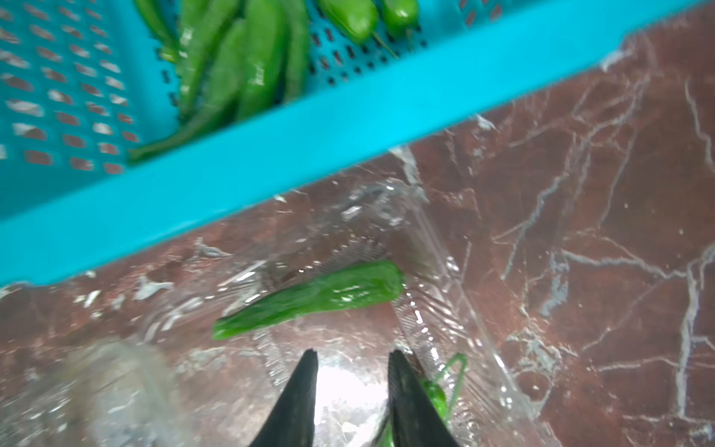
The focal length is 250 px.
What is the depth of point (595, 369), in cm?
15.1
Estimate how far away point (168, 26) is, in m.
0.16
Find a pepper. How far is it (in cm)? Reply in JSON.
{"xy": [366, 284], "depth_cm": 13.9}
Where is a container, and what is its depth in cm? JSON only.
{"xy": [232, 374], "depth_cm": 15.7}
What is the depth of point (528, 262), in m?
0.15
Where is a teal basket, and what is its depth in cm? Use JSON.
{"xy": [88, 79], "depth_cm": 13.3}
